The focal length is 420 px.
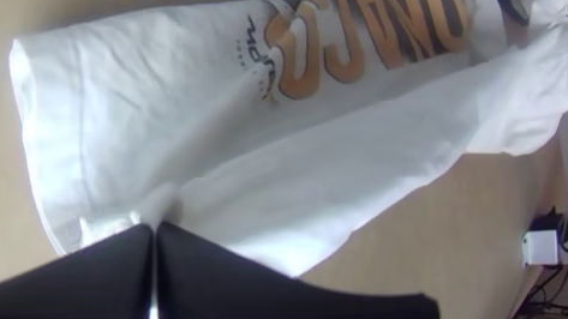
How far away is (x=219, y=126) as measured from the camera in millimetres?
262

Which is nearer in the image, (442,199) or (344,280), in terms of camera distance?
(344,280)

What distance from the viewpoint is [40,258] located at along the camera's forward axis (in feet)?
0.68

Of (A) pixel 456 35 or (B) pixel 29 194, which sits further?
(A) pixel 456 35

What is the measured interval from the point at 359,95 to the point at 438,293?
234mm

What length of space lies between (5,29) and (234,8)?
0.531 ft

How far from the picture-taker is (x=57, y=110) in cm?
19.0

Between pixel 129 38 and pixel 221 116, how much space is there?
77mm

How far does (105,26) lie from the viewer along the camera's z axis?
0.692 ft

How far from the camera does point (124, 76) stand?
218mm

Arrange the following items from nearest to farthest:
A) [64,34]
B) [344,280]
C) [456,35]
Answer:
[64,34] → [344,280] → [456,35]

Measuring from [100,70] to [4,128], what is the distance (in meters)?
0.07

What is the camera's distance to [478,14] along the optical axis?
436 mm

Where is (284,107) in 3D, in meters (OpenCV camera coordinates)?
(0.000, -0.039, 0.312)

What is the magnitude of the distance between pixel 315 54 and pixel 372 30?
0.08 meters

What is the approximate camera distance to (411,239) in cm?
39.3

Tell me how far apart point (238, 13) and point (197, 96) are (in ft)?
0.25

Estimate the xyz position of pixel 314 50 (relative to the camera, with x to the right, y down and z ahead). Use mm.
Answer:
(27, -86, 328)

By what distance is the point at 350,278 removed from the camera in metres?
0.34

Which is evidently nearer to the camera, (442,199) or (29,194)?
(29,194)

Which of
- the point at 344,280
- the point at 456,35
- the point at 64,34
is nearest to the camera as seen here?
the point at 64,34

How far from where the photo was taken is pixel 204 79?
10.23 inches

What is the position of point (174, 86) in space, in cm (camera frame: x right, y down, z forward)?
(-6.6, -4.4, 24.3)
